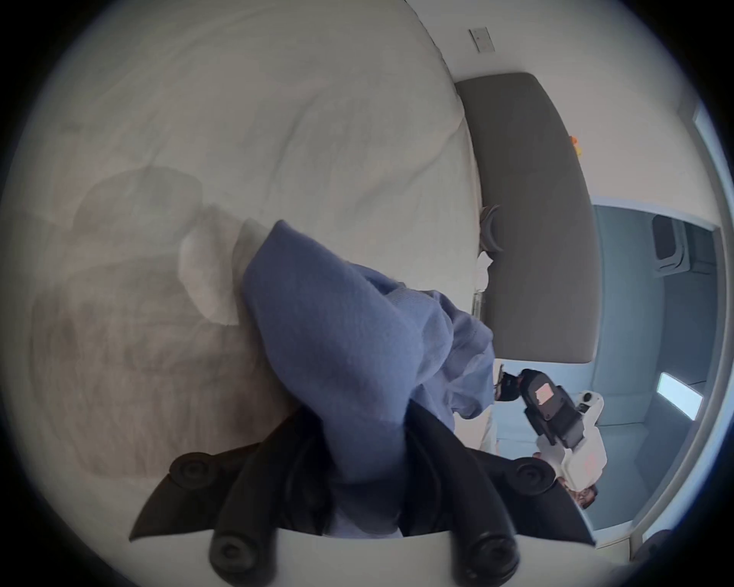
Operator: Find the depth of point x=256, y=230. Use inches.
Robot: ~3.3 inches
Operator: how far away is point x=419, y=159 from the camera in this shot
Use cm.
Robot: ~22.5 centimetres
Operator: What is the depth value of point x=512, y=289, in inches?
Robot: ~27.2 inches
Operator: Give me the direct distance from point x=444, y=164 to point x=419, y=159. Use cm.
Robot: ~13.0 centimetres
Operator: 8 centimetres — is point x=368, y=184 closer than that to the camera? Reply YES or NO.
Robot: NO
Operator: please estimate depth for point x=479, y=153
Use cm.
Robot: ~76.5 centimetres
